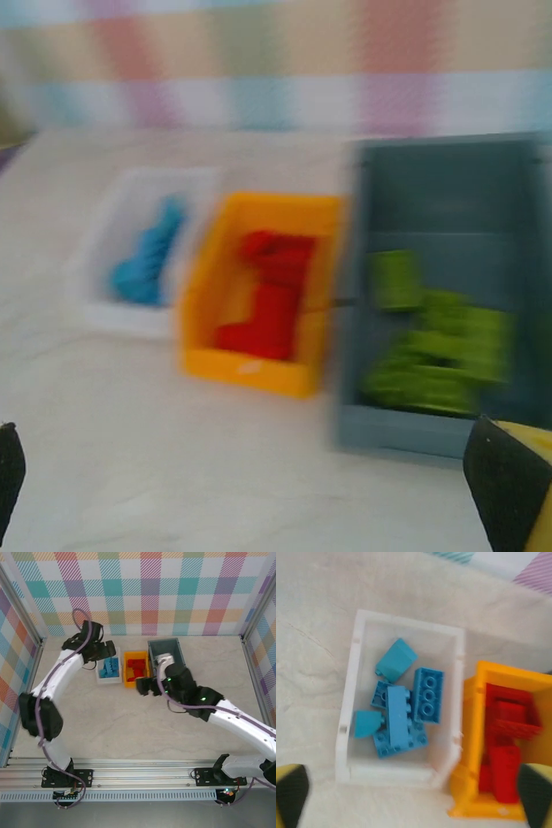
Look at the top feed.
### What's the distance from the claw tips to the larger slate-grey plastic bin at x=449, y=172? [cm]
I'd put it at 37.6cm.

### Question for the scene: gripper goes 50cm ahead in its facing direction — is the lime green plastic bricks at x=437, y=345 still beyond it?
No

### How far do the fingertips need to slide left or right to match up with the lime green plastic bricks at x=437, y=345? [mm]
Approximately 157mm to the right.

